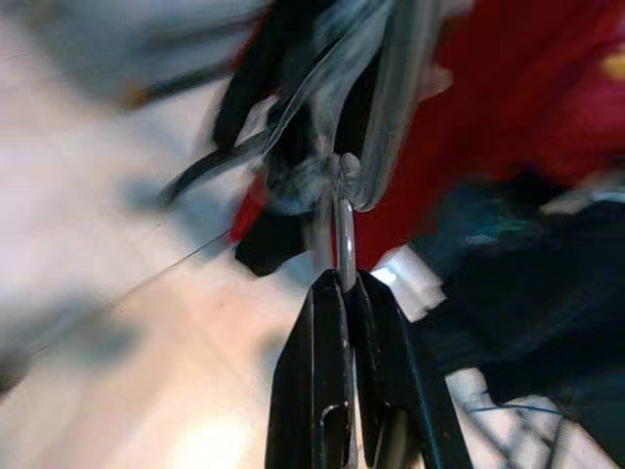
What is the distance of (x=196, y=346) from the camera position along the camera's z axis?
0.768 meters

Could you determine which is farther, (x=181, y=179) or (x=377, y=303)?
(x=181, y=179)

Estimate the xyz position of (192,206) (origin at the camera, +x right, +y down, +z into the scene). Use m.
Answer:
(-0.269, -0.050, 0.895)

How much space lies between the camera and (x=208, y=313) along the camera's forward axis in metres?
0.802

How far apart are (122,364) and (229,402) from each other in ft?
0.681

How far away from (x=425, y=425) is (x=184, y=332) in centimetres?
77.3

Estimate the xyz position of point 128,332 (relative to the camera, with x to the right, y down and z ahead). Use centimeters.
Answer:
(-34.2, 19.4, 73.7)

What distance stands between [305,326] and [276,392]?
0.046 ft

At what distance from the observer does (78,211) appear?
0.785 meters

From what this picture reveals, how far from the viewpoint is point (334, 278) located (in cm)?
9.7

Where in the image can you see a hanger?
(338, 209)

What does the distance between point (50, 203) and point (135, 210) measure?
0.152 meters

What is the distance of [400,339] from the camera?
79mm

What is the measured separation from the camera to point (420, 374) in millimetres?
72

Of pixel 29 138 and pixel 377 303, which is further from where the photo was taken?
pixel 29 138

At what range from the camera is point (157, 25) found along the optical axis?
2.710 feet

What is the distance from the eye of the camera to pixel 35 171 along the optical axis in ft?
2.579
